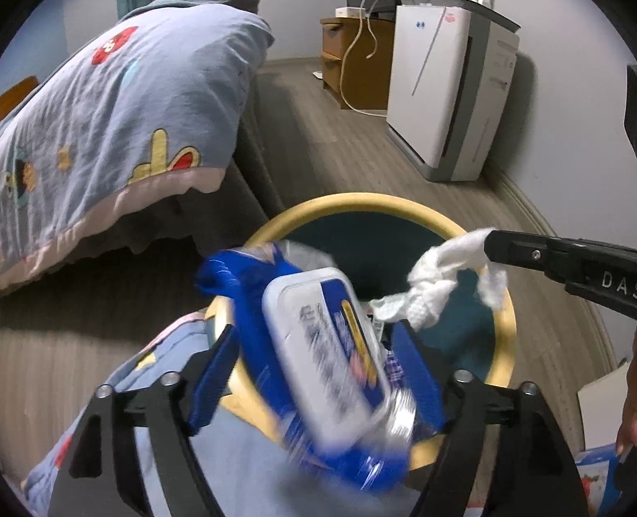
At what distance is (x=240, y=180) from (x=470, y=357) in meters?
0.36

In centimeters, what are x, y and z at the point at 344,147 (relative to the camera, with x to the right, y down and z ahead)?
(9.3, -39.8, 85.1)

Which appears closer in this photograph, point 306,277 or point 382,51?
point 306,277

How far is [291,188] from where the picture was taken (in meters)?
0.70

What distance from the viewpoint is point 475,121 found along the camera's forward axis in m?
0.56

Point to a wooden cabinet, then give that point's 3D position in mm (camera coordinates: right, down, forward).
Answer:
(354, 53), at (164, -921, 857)

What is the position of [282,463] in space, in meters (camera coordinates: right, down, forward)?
(-0.026, 0.147, 0.137)

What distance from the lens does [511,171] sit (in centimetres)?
63.5

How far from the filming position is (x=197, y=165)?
0.17 meters

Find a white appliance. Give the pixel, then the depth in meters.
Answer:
[441,93], 0.525 meters

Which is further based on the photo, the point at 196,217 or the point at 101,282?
the point at 101,282

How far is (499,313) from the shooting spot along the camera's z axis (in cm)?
18.4

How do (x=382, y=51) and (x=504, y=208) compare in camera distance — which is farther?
(x=382, y=51)

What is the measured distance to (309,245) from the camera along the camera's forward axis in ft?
0.91

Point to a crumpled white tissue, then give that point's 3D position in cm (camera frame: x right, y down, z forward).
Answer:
(437,278), at (7.9, 1.3, 15.6)

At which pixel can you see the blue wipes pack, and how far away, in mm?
(325, 352), 111 mm

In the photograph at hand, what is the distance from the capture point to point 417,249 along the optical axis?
0.927ft

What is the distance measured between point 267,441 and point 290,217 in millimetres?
201

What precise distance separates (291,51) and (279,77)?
800mm

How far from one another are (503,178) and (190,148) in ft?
3.00

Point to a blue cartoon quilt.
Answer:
(112, 132)

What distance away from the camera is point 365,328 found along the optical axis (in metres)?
0.14
